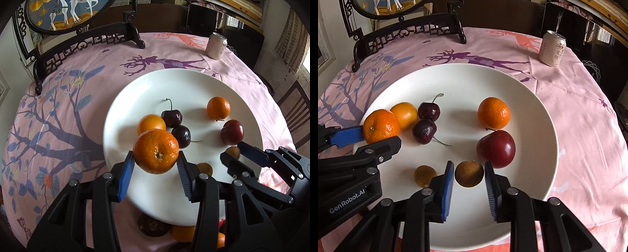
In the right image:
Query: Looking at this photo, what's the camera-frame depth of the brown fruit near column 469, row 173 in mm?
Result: Somewhere near 106 mm.
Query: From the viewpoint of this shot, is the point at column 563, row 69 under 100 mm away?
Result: no
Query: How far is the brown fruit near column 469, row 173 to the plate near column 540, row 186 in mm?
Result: Roughly 75 mm.
